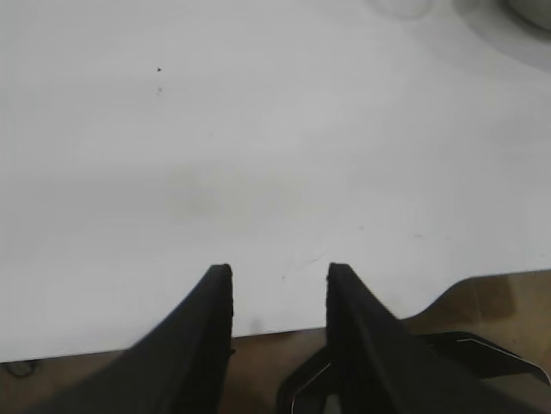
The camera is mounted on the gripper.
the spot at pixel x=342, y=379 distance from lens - 10.3 cm.
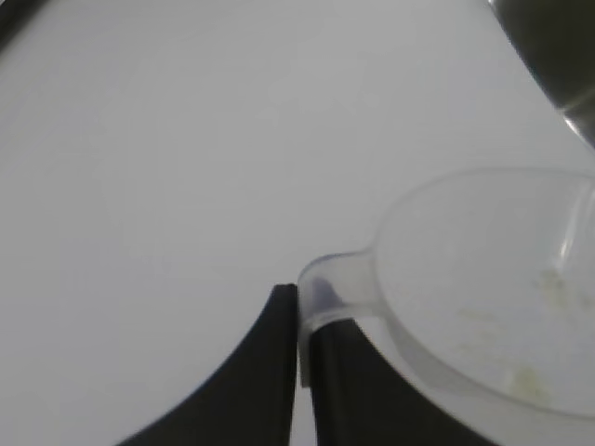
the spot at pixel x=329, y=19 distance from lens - 46.4 cm.
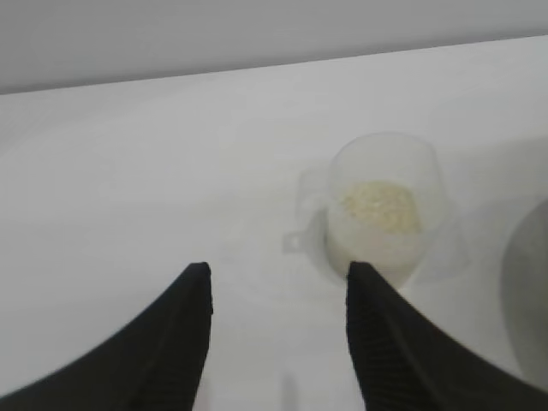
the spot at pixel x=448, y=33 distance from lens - 46.0 cm.
